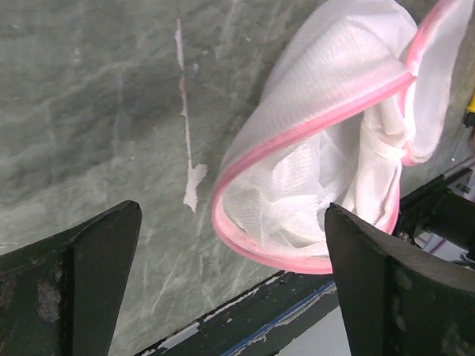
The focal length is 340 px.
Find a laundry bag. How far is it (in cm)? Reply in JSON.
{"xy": [314, 154], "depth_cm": 19.0}
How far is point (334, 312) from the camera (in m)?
0.423
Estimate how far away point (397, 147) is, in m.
0.228
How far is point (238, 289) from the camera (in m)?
0.287
